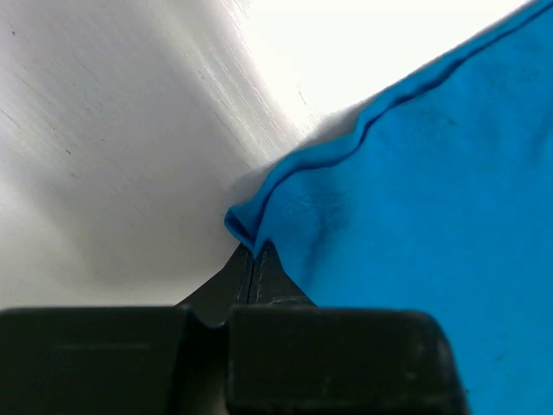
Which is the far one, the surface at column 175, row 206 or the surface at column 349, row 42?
the surface at column 175, row 206
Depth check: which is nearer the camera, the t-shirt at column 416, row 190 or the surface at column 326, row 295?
the t-shirt at column 416, row 190
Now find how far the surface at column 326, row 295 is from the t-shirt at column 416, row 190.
6.8 centimetres
